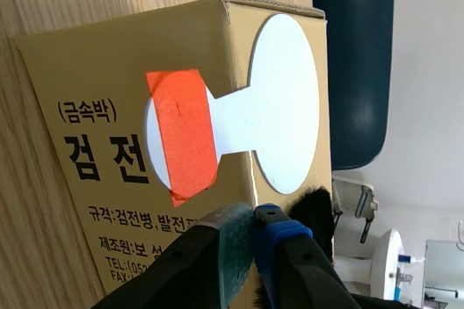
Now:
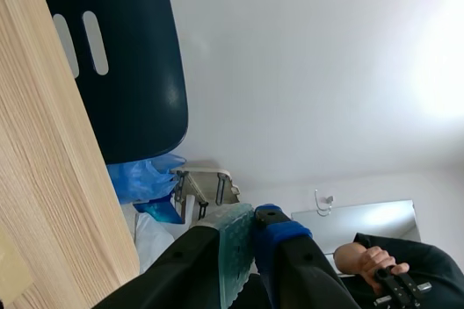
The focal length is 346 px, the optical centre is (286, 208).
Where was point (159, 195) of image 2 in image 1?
hidden
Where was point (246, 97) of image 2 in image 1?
[414, 115]
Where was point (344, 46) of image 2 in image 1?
out of view
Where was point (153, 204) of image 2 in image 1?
hidden
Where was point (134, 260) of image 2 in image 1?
hidden
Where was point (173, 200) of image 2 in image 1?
hidden
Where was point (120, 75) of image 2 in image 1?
[336, 89]
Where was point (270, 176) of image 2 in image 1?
[412, 198]
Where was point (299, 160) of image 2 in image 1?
[450, 187]
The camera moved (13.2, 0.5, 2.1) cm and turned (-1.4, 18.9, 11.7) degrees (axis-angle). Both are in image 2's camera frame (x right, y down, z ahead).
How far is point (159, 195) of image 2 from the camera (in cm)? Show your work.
In image 1: hidden, so can't triangulate
Depth by eye ≈ 180.2 cm
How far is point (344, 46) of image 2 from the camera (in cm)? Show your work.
In image 1: out of view, so can't triangulate
Depth by eye ≈ 130.6 cm
